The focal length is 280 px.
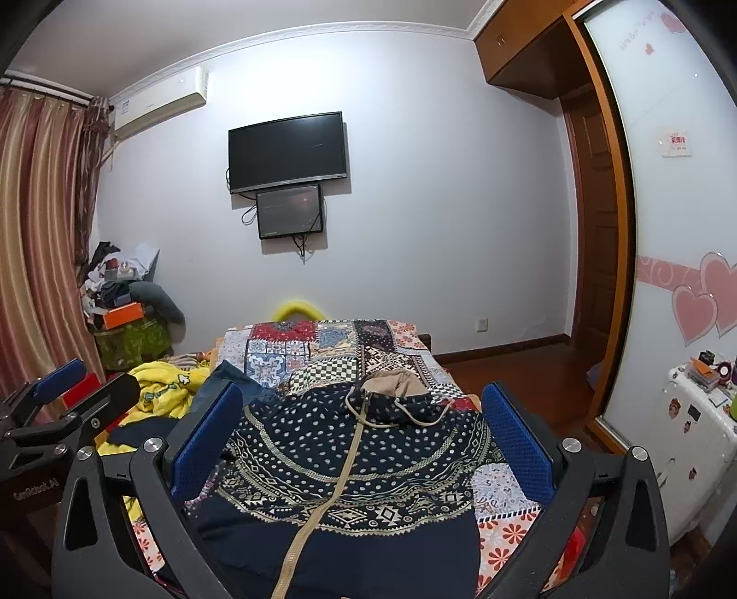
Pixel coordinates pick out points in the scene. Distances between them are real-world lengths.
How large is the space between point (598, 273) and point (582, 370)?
69.4cm

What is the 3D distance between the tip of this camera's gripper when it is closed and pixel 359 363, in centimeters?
72.2

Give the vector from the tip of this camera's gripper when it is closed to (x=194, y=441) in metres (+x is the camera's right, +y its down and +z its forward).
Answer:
(-0.055, 0.008, -0.056)

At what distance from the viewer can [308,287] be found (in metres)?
1.74

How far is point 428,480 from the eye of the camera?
38.5cm

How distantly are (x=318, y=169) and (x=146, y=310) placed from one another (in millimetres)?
1383

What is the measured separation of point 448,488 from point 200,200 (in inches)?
76.04

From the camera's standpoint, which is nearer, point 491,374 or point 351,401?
point 351,401

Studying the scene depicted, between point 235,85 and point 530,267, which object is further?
point 530,267

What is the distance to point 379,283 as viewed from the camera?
1.76m

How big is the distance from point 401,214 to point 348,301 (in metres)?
0.63

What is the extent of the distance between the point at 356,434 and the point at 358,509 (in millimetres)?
235

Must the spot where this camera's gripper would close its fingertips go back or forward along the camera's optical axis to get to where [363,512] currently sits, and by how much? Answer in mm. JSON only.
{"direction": "forward", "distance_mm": 169}

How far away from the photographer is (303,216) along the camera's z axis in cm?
155.8

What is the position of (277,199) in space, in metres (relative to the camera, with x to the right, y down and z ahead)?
(-0.475, -0.607, 1.524)

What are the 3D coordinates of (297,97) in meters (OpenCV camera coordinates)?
(-0.393, -1.307, 1.422)

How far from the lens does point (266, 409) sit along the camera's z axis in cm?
60.6

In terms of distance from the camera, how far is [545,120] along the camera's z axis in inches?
58.92

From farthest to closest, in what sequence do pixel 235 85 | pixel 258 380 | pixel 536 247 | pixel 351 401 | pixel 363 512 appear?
pixel 536 247
pixel 235 85
pixel 258 380
pixel 351 401
pixel 363 512

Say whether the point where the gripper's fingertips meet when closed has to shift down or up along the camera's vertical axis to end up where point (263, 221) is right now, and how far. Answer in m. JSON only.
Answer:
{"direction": "up", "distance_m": 0.520}

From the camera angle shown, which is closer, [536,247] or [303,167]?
[303,167]

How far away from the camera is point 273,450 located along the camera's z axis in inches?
19.35

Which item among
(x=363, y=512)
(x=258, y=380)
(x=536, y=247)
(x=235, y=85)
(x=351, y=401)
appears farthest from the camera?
(x=536, y=247)

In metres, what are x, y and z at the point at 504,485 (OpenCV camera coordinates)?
(0.232, 0.290, 0.344)

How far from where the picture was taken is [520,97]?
144.9cm

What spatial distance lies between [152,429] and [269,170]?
146.2 centimetres

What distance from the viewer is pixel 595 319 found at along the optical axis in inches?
60.00
